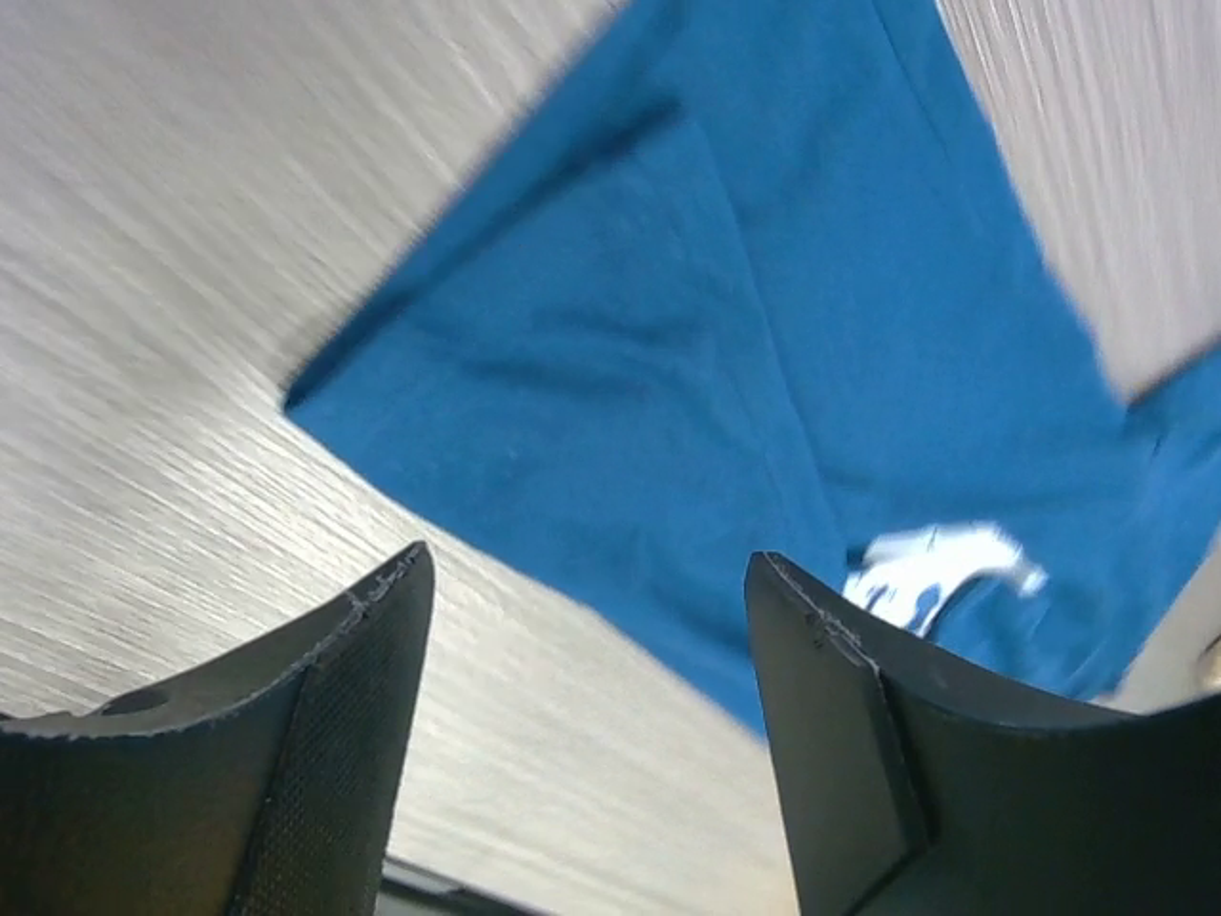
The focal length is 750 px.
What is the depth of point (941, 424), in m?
0.38
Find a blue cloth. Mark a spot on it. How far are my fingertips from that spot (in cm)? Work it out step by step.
Where the fingertips would meet: at (595, 554), depth ~ 14.9 cm
Blue cloth: at (739, 310), depth ~ 29.6 cm
Forward = object depth - fingertip depth = 29.6 - 14.9 = 14.7 cm
Right of the fingertips ~ 5.3 cm
Down from the fingertips ~ -7.8 cm
Straight-line distance = sqrt(forward**2 + right**2 + down**2) = sqrt(14.7**2 + 5.3**2 + (-7.8)**2) = 17.5 cm
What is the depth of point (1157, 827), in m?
0.04
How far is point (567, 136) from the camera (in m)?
0.24
